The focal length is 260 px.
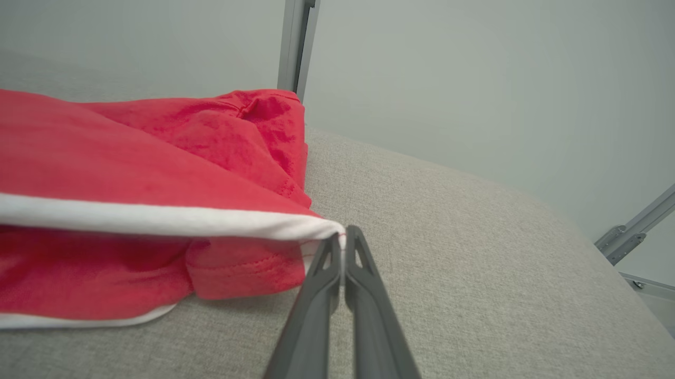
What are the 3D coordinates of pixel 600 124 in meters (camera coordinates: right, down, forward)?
(0.587, -0.192, 0.560)

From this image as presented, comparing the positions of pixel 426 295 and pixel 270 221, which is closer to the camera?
pixel 270 221

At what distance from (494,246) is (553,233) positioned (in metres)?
0.11

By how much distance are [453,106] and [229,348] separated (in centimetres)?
62.8

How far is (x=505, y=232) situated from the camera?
0.774 ft

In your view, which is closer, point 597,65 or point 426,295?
point 426,295

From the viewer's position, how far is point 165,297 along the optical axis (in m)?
0.11

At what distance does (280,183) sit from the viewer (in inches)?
5.69

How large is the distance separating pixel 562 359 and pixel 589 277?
0.12 metres

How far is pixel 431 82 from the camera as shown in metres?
0.55

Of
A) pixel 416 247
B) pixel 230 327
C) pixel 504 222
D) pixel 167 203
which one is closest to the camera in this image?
pixel 167 203

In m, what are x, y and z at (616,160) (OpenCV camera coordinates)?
(0.676, -0.121, 0.605)

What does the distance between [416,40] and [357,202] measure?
1.533 feet

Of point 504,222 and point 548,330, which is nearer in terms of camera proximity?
point 548,330

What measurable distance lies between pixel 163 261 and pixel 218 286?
0.087ft

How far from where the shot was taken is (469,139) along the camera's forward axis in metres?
0.62

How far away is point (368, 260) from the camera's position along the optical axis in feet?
0.27

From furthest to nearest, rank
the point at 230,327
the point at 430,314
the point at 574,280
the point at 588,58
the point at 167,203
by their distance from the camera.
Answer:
the point at 588,58, the point at 574,280, the point at 430,314, the point at 230,327, the point at 167,203

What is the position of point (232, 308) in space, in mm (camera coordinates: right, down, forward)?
(-49, 45, 119)

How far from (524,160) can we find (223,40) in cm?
74.8

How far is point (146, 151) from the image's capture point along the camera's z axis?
120mm

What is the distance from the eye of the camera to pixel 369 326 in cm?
6.2

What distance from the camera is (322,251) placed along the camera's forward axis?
88 millimetres
